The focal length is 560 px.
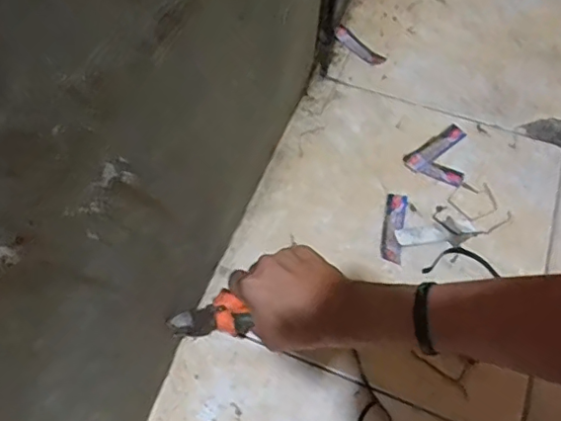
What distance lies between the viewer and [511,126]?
30.63 inches

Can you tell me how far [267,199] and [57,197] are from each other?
432mm

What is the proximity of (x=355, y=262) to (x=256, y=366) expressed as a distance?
0.166 meters

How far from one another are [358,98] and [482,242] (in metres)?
0.264

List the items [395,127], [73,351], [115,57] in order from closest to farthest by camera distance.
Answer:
[115,57] < [73,351] < [395,127]

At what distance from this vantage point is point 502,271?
25.51 inches

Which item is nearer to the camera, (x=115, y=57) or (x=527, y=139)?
(x=115, y=57)

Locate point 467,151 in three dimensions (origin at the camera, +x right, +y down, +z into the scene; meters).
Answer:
(0.241, -0.076, 0.739)

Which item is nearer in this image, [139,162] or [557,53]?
[139,162]

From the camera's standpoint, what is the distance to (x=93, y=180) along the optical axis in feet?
1.000

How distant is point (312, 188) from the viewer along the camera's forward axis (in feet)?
2.314

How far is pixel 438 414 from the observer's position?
0.563m

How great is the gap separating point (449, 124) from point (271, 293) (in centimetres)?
39.6

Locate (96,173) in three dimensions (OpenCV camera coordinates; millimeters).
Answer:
(-102, -21, 304)

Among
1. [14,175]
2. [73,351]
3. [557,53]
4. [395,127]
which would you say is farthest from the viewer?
[557,53]

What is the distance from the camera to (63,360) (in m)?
0.341

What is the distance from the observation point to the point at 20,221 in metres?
0.252

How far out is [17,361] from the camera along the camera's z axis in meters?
0.288

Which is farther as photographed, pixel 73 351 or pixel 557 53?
pixel 557 53

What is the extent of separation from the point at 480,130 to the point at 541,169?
3.57 inches

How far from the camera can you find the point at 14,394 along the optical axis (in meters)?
0.297

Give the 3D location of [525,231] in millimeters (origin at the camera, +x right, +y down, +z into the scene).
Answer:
(289, 25, 678)

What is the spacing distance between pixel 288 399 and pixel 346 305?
0.462ft
